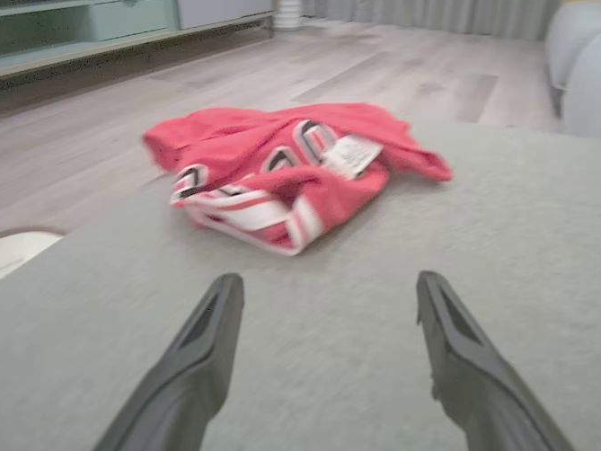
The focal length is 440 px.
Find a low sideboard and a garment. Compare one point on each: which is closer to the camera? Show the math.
Low sideboard: pixel (48, 6), depth: about 152.7 cm
Garment: pixel (292, 169), depth: about 24.7 cm
Comparison: 24.7 < 152.7
Closer: garment
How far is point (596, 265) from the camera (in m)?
0.24
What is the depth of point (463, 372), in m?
0.08
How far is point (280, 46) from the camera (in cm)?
267.0
